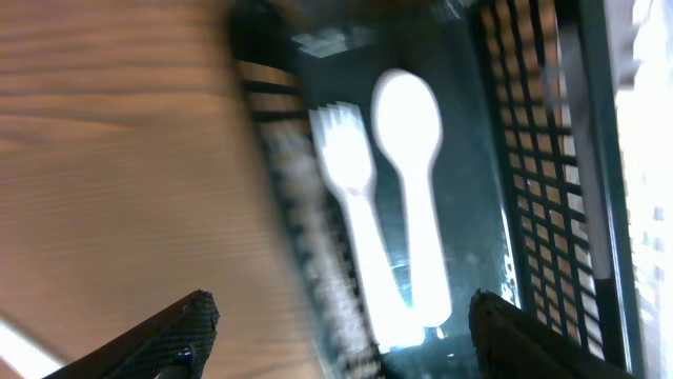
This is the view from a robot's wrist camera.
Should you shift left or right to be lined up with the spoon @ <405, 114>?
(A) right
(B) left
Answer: A
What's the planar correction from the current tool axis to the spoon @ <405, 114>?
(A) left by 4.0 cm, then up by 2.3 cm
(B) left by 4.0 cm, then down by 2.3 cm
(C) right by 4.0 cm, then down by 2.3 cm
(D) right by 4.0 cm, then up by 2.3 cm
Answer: D
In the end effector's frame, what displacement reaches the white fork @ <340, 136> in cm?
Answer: Right by 0.1 cm, then up by 0.9 cm, then forward by 13.3 cm
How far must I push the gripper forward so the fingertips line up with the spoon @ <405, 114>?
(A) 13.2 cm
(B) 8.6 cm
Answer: A
